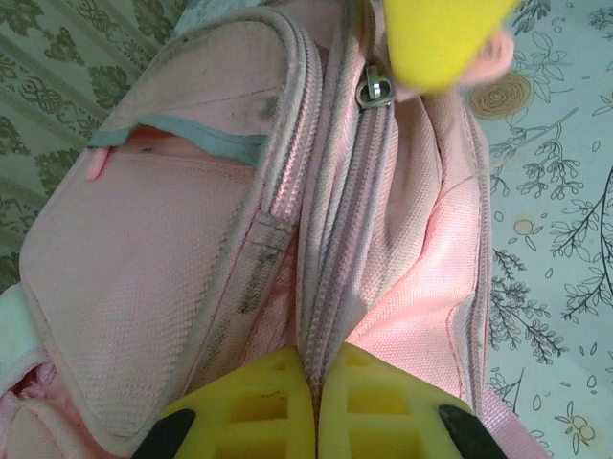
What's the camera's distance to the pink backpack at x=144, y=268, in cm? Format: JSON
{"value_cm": 12.2}
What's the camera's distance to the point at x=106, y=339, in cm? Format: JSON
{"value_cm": 11.8}
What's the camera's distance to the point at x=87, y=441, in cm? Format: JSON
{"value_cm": 11.6}
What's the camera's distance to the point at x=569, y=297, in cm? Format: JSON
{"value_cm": 17.4}
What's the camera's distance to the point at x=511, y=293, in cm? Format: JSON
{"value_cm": 18.7}
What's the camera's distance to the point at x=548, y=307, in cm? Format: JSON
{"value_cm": 17.6}
